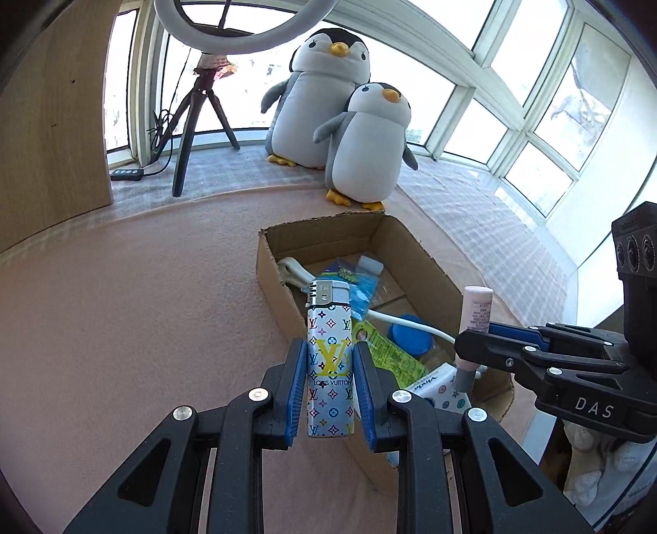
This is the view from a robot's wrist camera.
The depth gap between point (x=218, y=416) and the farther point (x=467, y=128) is 776 millimetres.
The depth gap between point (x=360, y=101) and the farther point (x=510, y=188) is 847 millimetres.
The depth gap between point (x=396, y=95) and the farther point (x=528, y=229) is 483 millimetres.
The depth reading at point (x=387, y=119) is 315 millimetres.
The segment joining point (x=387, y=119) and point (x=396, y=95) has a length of 44 millimetres.
